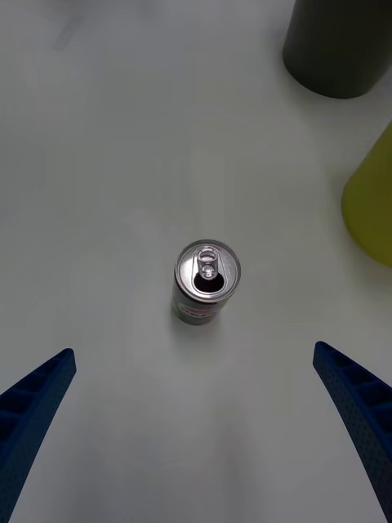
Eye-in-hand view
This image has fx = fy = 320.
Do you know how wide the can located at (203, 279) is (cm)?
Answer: 5
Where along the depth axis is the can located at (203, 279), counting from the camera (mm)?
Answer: 241
